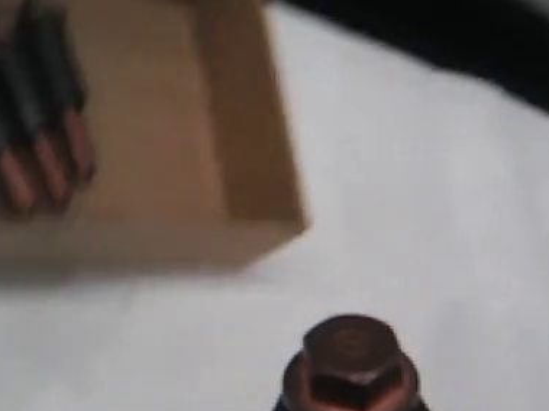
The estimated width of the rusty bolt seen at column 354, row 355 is 1.3 cm.
